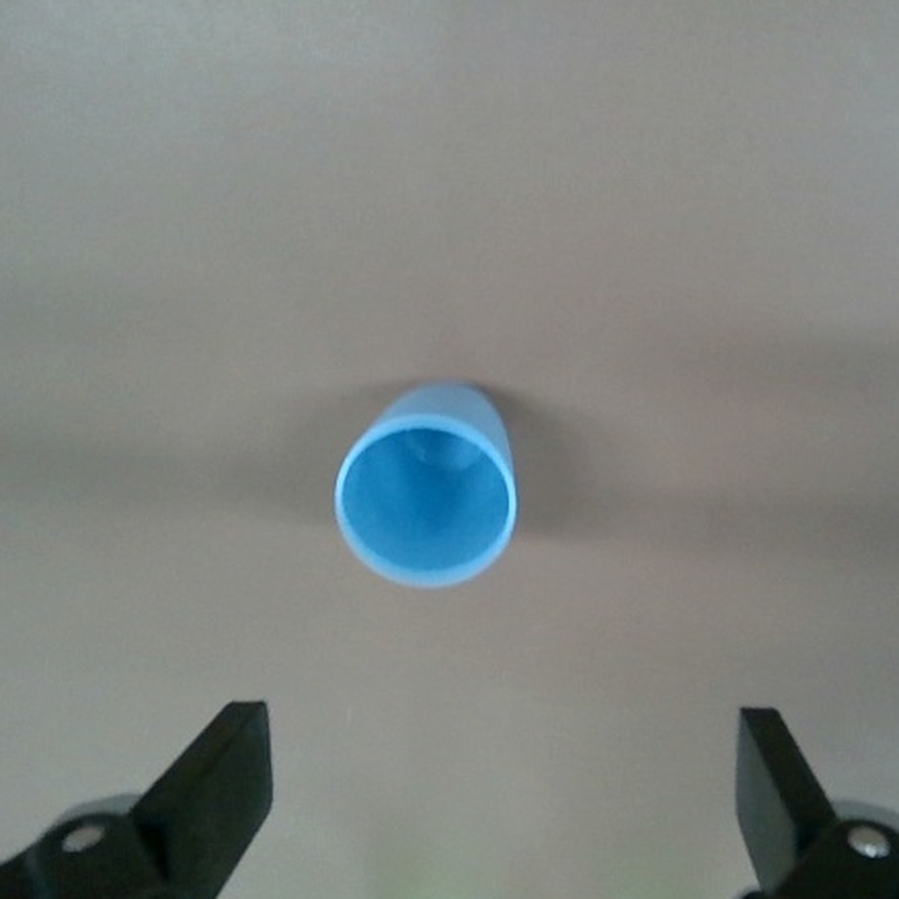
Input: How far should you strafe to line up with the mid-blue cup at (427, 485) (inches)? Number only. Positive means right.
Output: -2.3
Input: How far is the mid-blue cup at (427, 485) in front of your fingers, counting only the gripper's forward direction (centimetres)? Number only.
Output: 26.5
